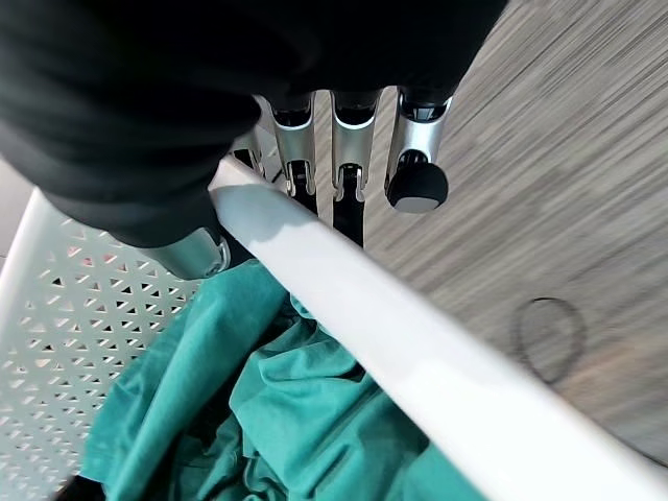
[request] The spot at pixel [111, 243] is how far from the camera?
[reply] About 15.9 cm
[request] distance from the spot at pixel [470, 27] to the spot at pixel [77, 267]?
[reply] About 18.1 cm
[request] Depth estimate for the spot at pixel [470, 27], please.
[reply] About 6.4 cm
